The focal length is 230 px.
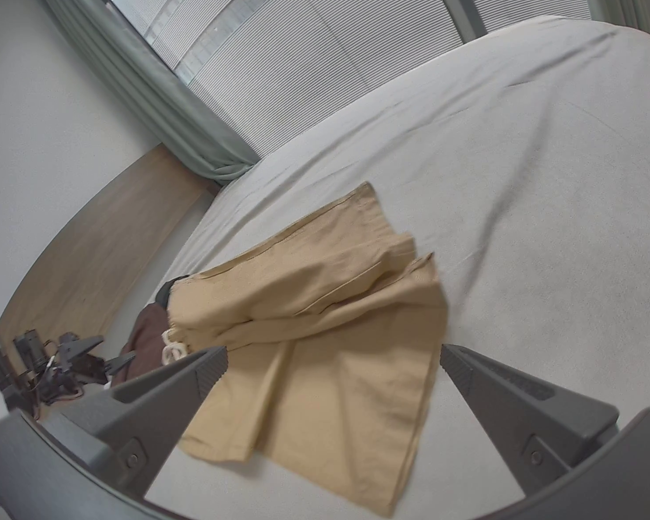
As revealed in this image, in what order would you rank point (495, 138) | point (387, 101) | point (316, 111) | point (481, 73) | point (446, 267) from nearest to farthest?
point (446, 267) < point (495, 138) < point (481, 73) < point (387, 101) < point (316, 111)

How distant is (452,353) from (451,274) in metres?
0.12

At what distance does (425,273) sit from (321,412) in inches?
5.83

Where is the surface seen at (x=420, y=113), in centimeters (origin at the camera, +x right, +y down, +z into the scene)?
(20.2, -30.6, 39.8)

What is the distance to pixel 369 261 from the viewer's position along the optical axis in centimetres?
18.0

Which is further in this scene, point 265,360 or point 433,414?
point 265,360

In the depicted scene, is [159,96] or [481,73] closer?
[481,73]

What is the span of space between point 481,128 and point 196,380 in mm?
407

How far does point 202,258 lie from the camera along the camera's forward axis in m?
0.64

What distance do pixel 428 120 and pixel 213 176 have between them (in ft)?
3.92

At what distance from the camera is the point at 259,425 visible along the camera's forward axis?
0.20m

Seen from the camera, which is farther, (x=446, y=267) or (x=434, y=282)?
(x=446, y=267)

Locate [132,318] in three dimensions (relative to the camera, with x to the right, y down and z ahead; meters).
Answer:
(-0.805, 0.265, 0.789)

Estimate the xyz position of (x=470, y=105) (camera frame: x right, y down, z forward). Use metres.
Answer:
(0.261, -0.269, 0.305)

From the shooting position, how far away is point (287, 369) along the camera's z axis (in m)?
0.23

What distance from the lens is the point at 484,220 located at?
0.612 ft

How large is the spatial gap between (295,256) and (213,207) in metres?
0.98

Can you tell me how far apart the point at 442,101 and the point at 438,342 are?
0.47 metres

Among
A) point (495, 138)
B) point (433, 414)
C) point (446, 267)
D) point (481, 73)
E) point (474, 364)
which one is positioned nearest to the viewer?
point (474, 364)

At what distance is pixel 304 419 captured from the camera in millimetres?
188

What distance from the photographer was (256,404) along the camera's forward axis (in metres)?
0.21

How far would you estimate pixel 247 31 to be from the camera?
2.424ft

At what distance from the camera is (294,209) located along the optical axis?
465 millimetres
